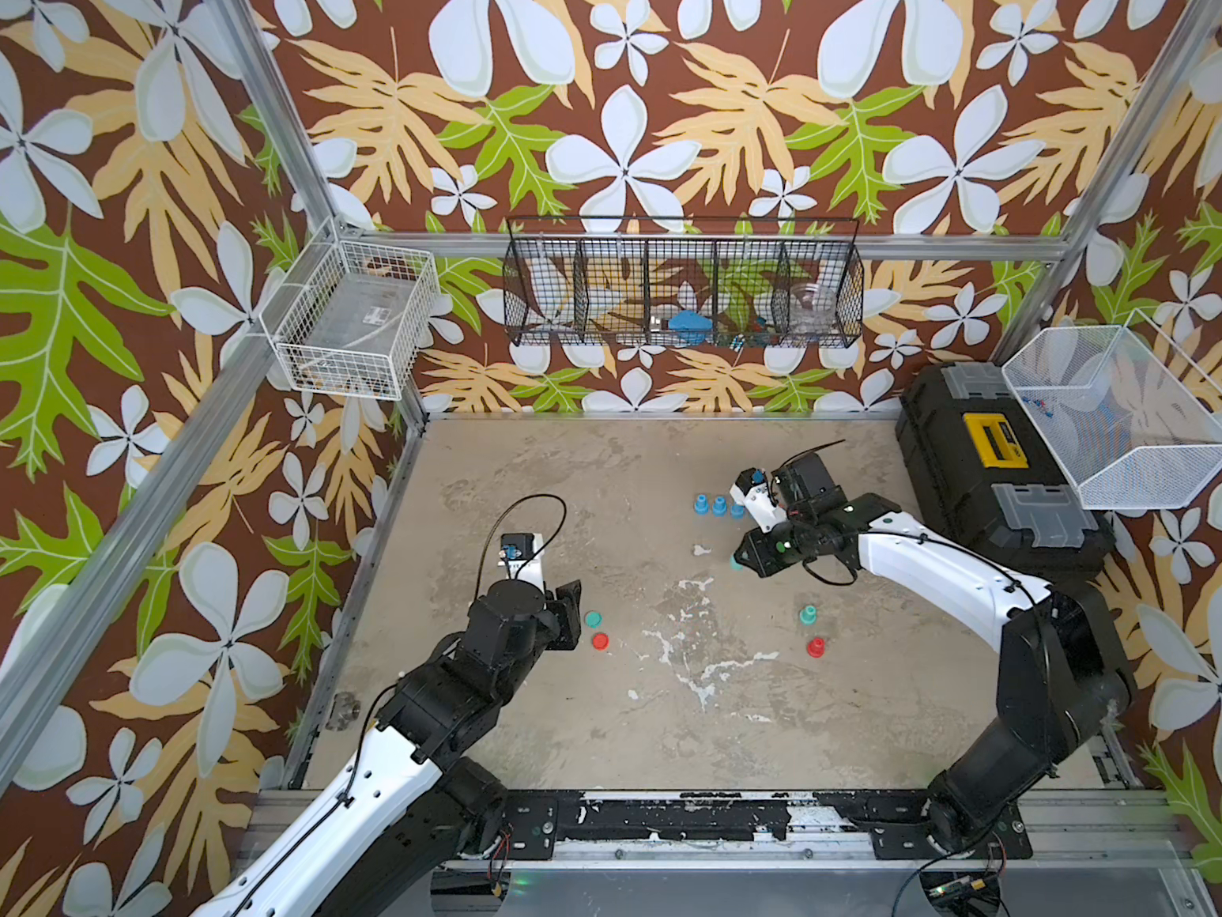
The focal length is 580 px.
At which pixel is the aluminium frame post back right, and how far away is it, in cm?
(1103, 207), 88.4 cm
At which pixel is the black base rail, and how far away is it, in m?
(529, 826), 0.754 m
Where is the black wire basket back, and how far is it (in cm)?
(685, 283), 103.4 cm
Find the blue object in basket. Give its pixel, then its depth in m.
(691, 325), 0.965 m
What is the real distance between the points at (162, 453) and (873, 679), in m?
0.963
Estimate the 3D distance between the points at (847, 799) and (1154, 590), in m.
0.509
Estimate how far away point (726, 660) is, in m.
0.905
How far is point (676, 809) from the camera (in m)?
0.776
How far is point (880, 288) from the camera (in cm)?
103.2
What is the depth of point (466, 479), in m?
1.129
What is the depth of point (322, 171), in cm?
87.6
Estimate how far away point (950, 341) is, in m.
1.129
